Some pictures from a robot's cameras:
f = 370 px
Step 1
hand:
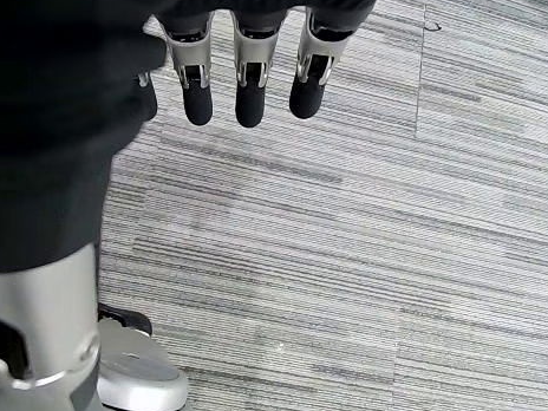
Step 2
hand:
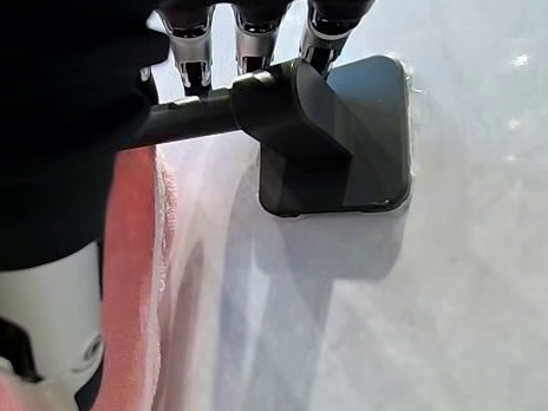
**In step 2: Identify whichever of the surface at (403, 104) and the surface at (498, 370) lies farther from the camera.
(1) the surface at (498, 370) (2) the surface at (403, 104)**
2

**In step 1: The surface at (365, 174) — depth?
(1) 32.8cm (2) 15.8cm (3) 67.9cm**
3

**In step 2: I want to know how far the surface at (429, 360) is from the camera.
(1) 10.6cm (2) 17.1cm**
2

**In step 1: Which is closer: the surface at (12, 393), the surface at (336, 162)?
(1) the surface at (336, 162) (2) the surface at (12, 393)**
2

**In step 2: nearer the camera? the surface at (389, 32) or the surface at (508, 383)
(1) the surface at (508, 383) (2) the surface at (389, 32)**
1

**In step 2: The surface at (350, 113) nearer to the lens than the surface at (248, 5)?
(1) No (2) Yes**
1

